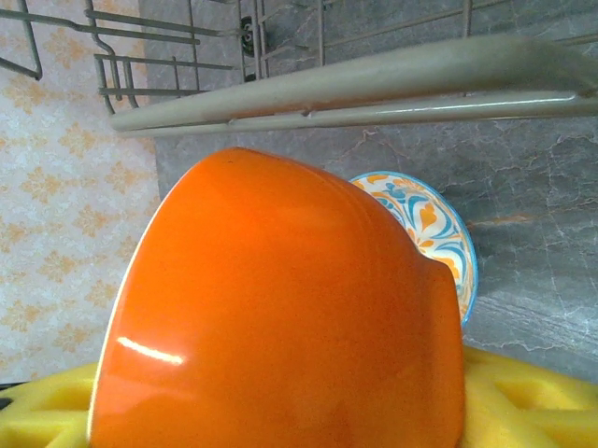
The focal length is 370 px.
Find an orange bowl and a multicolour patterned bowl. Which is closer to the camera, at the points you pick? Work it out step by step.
Orange bowl: at (268, 327), depth ~ 6.1 cm
Multicolour patterned bowl: at (431, 221), depth ~ 25.9 cm
Depths: 6.1 < 25.9
Closer: orange bowl
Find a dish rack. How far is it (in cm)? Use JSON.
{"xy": [495, 77], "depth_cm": 4.0}
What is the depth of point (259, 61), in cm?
36.0
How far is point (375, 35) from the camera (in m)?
0.28
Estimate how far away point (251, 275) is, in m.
0.06
